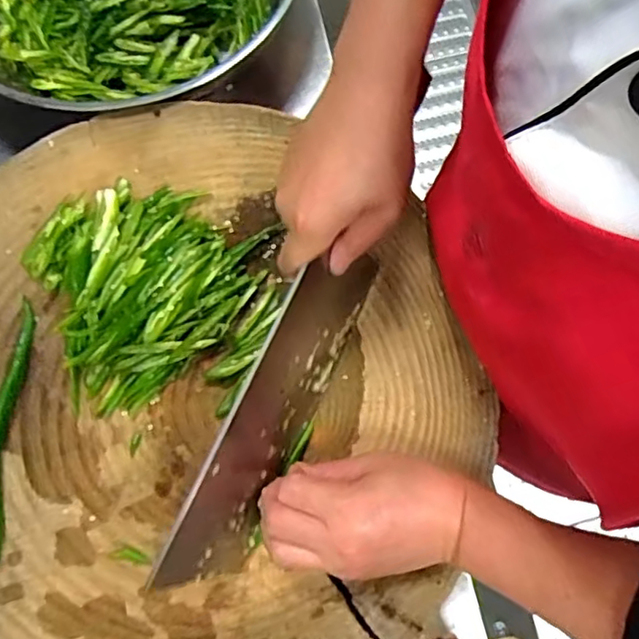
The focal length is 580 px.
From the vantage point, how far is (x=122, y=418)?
1.462 ft

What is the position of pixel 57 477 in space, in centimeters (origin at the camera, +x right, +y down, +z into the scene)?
(-18.1, 10.8, 44.7)

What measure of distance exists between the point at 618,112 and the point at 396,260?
0.285 metres

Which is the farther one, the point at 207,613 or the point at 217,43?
the point at 217,43

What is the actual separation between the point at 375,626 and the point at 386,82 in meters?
0.344

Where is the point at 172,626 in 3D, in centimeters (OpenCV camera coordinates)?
(-9.4, 20.1, 42.2)

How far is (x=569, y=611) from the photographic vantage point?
1.022ft

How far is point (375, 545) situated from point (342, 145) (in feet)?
0.765

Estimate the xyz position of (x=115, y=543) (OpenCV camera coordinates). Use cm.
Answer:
(-13.6, 15.0, 43.3)

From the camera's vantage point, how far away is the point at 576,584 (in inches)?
12.02

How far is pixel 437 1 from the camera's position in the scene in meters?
0.284

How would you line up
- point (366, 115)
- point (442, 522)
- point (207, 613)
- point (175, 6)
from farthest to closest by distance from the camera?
point (175, 6) > point (207, 613) > point (442, 522) > point (366, 115)

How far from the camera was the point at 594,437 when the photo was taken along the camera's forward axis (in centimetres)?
20.5

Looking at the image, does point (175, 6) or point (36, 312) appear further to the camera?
point (175, 6)

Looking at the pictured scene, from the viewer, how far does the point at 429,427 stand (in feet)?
1.377

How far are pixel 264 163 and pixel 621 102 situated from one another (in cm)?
34.3

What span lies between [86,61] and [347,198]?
14.47 inches

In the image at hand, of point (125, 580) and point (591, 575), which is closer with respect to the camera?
point (591, 575)

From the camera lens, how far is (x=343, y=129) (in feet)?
0.994

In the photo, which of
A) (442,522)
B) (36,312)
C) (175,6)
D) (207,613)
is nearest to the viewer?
(442,522)

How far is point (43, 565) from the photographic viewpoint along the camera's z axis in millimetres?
435

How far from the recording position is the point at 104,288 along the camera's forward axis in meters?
0.429

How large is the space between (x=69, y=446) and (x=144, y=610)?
0.124 metres
